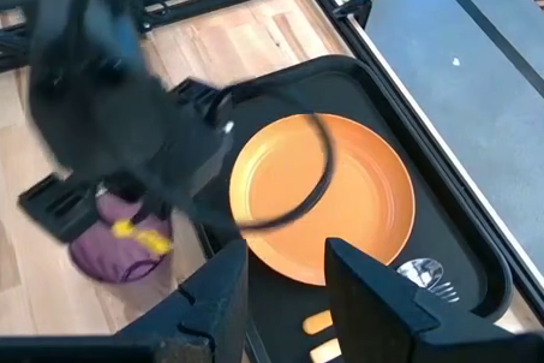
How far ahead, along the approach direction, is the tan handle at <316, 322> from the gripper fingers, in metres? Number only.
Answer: 0.295
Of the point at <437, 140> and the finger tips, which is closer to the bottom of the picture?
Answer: the finger tips
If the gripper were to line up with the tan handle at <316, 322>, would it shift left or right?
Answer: right
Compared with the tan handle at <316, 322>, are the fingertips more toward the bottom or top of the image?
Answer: top
